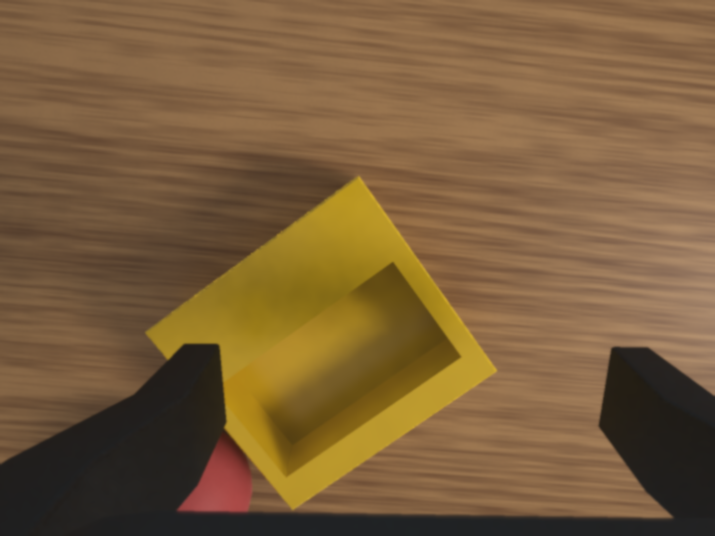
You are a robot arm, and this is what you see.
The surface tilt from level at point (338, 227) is 0°.
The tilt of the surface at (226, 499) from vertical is 38°.
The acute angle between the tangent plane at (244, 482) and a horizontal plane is 81°.
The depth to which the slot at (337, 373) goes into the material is 1.9 centimetres.
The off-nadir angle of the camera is 10°.
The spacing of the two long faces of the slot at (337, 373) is 3.5 centimetres.
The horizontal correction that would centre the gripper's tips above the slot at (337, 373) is 1.9 centimetres.
